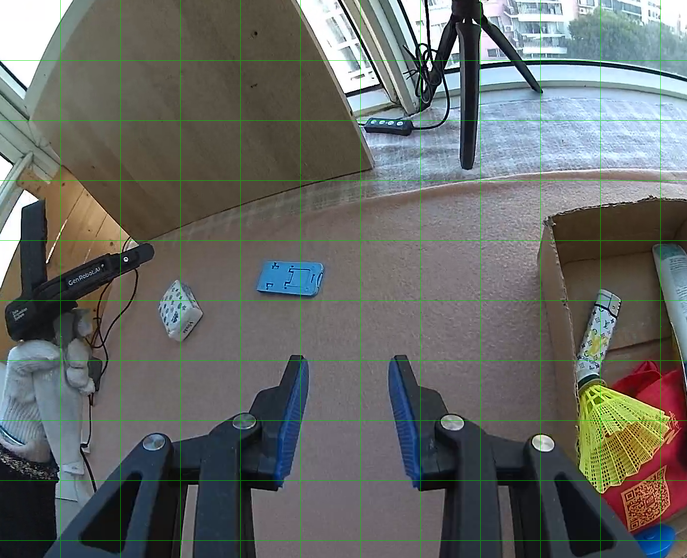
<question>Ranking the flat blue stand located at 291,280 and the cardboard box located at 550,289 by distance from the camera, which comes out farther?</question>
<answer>The flat blue stand</answer>
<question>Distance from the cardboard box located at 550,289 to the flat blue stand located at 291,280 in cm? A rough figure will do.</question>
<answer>Around 24cm</answer>
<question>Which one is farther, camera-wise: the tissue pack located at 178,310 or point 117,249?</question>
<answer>Point 117,249</answer>
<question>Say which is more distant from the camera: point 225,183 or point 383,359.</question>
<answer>Point 225,183</answer>
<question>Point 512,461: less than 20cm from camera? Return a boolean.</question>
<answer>True</answer>
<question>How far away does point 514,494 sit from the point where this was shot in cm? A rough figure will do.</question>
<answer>Around 6cm</answer>
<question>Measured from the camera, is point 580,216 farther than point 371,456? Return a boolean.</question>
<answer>False</answer>
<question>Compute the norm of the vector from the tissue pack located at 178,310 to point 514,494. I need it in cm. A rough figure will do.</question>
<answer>Around 39cm</answer>
